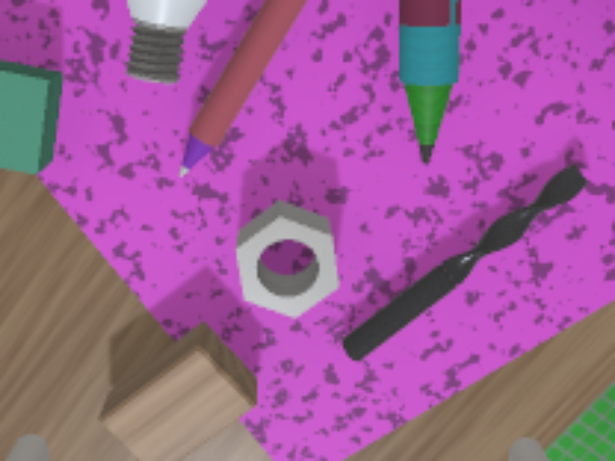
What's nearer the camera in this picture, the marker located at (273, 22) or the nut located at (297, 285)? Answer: marker
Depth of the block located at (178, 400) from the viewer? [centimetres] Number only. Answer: 24
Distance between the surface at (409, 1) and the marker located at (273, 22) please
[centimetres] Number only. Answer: 4
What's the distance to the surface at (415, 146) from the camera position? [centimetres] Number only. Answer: 23
